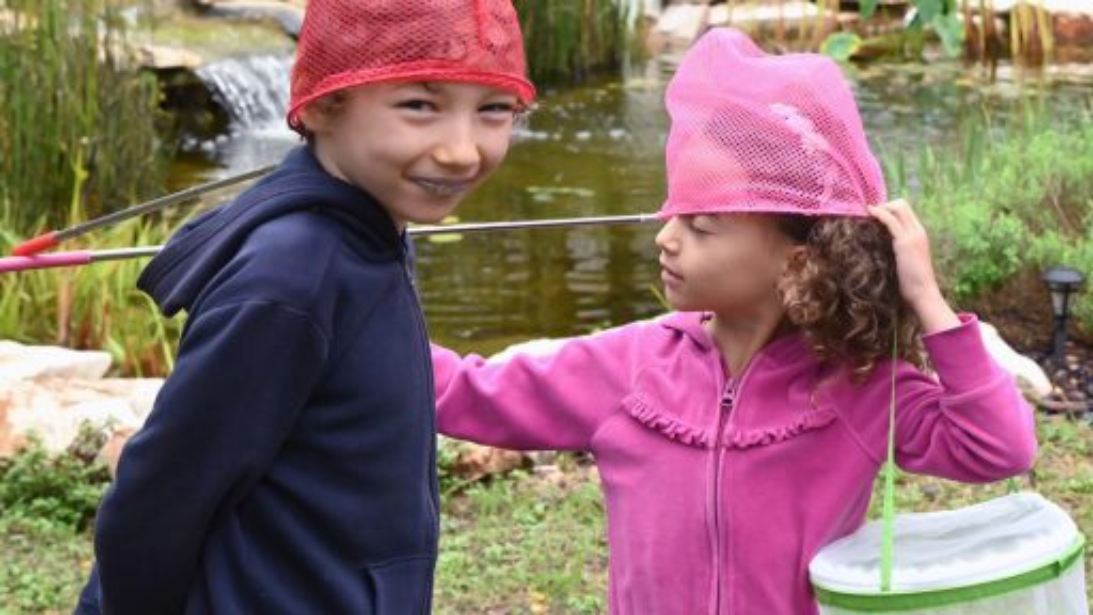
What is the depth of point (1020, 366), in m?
4.945
